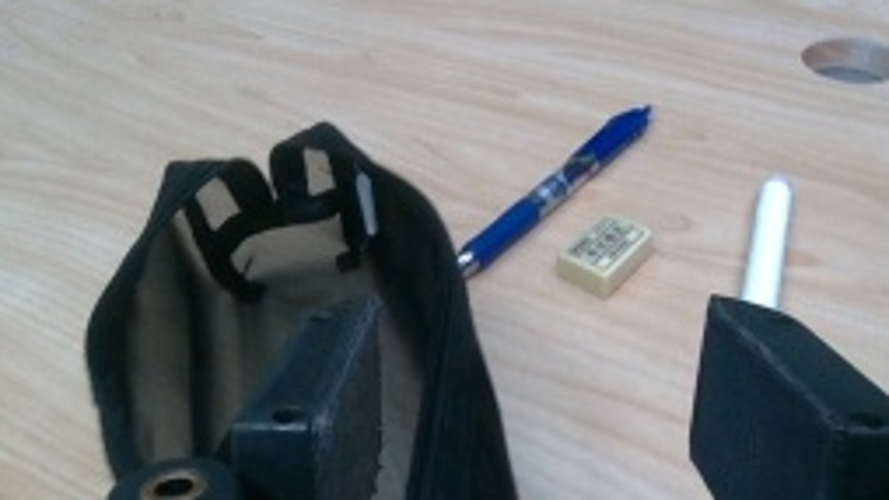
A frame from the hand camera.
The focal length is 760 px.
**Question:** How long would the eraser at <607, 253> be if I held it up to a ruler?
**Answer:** Around 35 millimetres

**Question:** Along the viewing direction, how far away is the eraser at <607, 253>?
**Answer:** Around 282 millimetres

